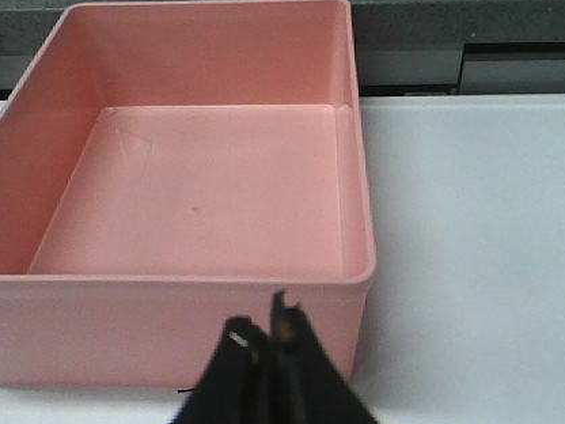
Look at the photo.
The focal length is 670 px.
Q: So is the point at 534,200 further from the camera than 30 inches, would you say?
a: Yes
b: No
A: b
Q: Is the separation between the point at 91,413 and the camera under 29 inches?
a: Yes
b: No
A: a
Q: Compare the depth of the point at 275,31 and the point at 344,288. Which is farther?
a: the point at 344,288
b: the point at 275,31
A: b
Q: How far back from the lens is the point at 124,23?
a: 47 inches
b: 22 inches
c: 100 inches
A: b
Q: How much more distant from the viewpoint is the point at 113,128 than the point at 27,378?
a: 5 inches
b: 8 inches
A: b
